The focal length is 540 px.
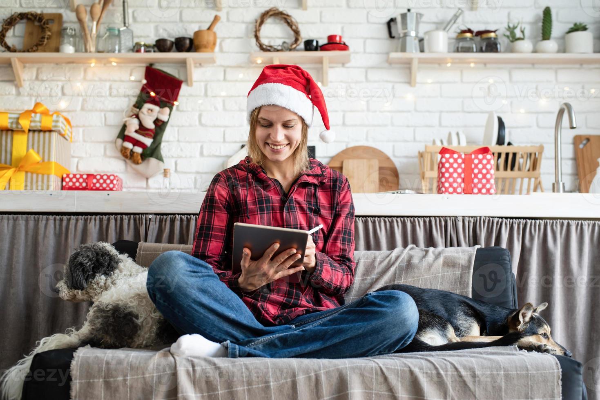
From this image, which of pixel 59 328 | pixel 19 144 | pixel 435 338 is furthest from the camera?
pixel 19 144

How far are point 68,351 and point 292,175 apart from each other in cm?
81

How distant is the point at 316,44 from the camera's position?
2877mm

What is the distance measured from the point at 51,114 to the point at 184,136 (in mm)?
671

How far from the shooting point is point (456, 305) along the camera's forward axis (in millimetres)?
1575

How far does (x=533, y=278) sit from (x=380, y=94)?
4.35 ft

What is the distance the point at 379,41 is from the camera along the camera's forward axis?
301 cm

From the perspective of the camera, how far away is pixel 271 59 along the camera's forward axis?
2.94 m

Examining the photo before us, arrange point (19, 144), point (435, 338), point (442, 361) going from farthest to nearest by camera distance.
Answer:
point (19, 144) > point (435, 338) > point (442, 361)

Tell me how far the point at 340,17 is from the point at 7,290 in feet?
7.00

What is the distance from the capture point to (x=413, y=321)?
51.9 inches

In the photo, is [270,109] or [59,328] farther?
[59,328]

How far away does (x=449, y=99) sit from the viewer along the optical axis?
3002mm

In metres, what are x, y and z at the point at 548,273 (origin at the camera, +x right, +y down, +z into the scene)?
(1.00, 0.30, 2.18)

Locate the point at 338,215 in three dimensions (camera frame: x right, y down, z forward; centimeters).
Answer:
(12, 5, 167)

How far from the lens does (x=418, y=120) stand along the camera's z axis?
9.84ft

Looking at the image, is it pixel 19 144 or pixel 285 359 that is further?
pixel 19 144

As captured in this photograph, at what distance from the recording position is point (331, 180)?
1710mm

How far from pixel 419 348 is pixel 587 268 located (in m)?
1.17

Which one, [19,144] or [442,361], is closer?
[442,361]

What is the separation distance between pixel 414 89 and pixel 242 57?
97 cm

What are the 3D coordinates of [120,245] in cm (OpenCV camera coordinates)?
(-64, 16, 194)

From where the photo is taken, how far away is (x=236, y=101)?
3.01m
